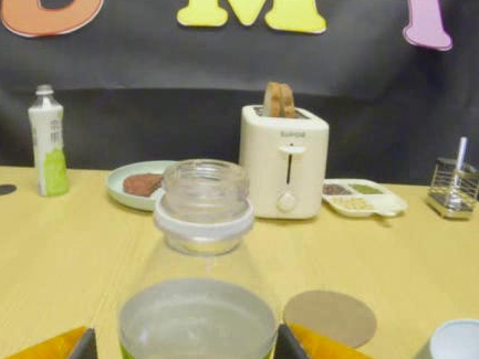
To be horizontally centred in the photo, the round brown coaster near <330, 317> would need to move left.
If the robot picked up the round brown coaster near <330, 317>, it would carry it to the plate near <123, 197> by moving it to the left in the frame.
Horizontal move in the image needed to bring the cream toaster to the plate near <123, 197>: left.
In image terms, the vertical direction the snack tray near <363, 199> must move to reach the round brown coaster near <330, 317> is down.
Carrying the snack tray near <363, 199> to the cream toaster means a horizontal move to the left in the frame.
